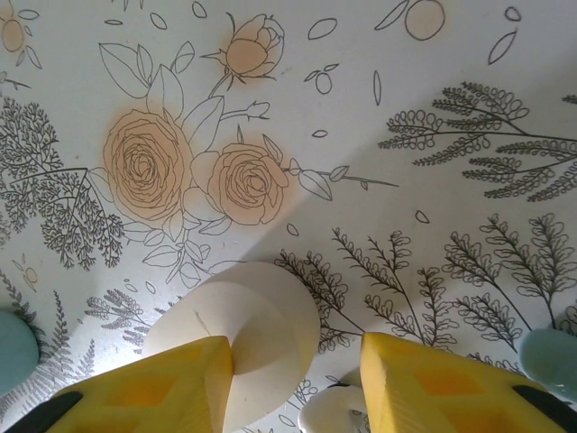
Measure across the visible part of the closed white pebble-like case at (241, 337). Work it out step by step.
Actual span ≈ 4.1 cm
Edge pixels: (192, 290), (296, 389)
Apparent span = √((296 - 192)² + (389 - 290)²) = 144 px
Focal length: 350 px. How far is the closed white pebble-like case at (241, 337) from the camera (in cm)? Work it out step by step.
Depth = focal length × actual span / apparent span = 350 × 4.1 / 144 = 10.0 cm
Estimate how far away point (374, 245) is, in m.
0.10
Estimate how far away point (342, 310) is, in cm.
10.8
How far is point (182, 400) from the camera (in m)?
0.06
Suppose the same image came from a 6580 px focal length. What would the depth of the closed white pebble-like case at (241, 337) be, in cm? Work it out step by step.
Depth = focal length × actual span / apparent span = 6580 × 4.1 / 144 = 187.3 cm
